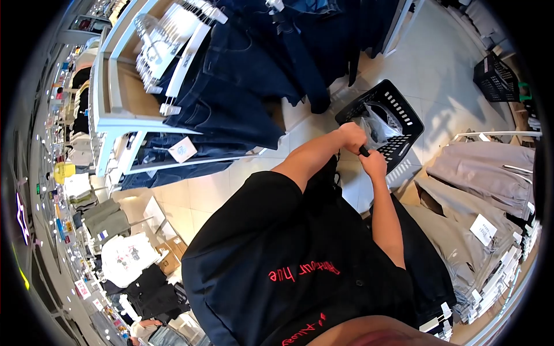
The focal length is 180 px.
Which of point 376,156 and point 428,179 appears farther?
point 428,179

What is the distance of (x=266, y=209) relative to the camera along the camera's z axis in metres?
0.241

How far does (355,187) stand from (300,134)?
639 millimetres

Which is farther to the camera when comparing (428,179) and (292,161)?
(428,179)

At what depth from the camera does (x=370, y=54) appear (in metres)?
1.039

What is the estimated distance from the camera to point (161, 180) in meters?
0.694

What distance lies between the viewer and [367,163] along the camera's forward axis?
1.750ft

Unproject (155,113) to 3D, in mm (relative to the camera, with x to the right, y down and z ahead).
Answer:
(-350, -196, 395)

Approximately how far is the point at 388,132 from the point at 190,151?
1.059 metres

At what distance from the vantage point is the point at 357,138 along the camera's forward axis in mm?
519

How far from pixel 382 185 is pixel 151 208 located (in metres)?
2.689

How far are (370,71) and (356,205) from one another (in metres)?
1.160

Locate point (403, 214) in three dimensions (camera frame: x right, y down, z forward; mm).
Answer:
(708, 185, 791)

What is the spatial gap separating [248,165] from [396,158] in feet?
3.839

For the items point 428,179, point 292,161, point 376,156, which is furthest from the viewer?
point 428,179

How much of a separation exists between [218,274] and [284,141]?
137.1cm

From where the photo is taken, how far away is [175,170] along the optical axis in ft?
2.380

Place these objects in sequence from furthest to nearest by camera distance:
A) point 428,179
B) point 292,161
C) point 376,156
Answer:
point 428,179 > point 376,156 > point 292,161

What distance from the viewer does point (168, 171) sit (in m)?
0.690

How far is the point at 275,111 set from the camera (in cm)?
133.9

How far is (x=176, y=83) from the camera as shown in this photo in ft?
1.097

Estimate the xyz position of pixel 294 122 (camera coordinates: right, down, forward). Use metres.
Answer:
(0.146, -0.466, 1.370)
